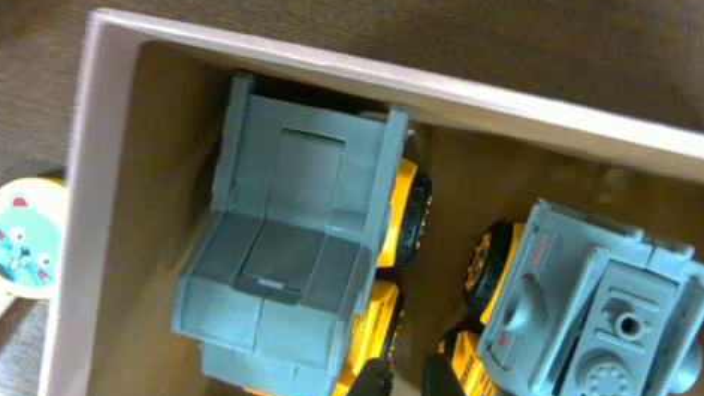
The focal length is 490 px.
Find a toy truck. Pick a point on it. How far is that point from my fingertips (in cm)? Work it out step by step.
Where the fingertips would meet: pixel (390, 384), depth ≈ 9.5 cm
Toy truck: pixel (322, 195), depth ≈ 12.8 cm
Ahead = object depth − fingertip depth = 12.8 − 9.5 = 3.3 cm
Right of the fingertips ≈ -1.8 cm
Down from the fingertips ≈ -3.8 cm
Distance = √(ahead² + right² + down²) = √(3.3² + (-1.8)² + (-3.8)²) = 5.3 cm
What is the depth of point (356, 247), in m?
0.127
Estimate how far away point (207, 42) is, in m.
0.092
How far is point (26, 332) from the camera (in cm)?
21.5
